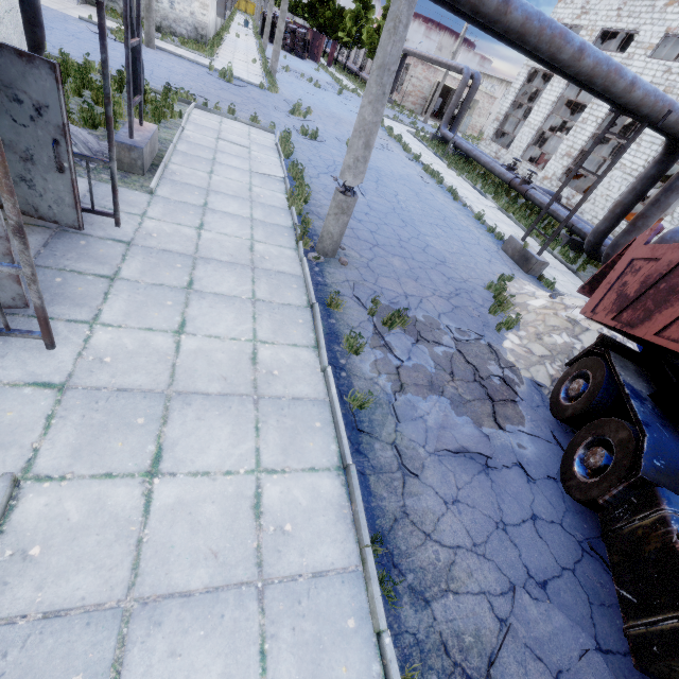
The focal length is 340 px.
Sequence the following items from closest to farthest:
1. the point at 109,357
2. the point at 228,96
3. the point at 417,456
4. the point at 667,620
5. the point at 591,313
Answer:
the point at 667,620, the point at 109,357, the point at 417,456, the point at 591,313, the point at 228,96

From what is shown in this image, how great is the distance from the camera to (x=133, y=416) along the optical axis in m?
3.63

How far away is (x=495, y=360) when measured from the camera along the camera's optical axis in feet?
22.9

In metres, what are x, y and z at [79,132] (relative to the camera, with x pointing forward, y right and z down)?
(7.33, -5.62, -4.48)

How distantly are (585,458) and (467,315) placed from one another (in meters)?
3.83

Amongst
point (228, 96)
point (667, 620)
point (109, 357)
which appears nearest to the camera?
point (667, 620)

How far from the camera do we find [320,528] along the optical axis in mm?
3463

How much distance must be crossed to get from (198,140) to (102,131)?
2.58 m

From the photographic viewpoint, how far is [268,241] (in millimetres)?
7305

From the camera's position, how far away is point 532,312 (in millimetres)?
8664

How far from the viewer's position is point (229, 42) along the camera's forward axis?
30188 millimetres

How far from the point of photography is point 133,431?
11.5 feet

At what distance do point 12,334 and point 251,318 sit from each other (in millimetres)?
2750

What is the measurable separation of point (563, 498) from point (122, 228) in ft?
27.0

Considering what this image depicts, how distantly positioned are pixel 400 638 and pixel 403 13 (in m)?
8.25

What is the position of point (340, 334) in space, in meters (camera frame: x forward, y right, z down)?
(5.84, 0.01, -0.08)

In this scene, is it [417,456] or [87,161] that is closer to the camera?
[417,456]

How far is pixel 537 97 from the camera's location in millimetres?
27734

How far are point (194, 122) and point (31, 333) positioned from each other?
1053 cm

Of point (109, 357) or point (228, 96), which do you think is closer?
point (109, 357)

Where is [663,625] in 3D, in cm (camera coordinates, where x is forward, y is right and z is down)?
(277, 264, 233)

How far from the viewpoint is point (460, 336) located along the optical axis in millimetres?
7113

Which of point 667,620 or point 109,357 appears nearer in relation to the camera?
point 667,620
